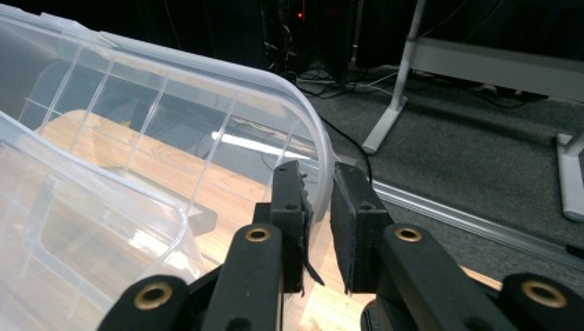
Prompt: Check the photo: how much farther is the stand at column 400, row 84 than the spot at pixel column 380, row 192? (Unit: m) Number only.
Response: 0.22

Prompt: Check the photo: how much farther is the spot at pixel column 294, row 71 than the spot at pixel column 371, row 277? (Unit: m) Number only.
Response: 1.68

Prompt: Check the photo: how much farther is the spot at pixel column 482, row 102 than the spot at pixel column 475, row 191? (Unit: m) Number only.
Response: 0.41

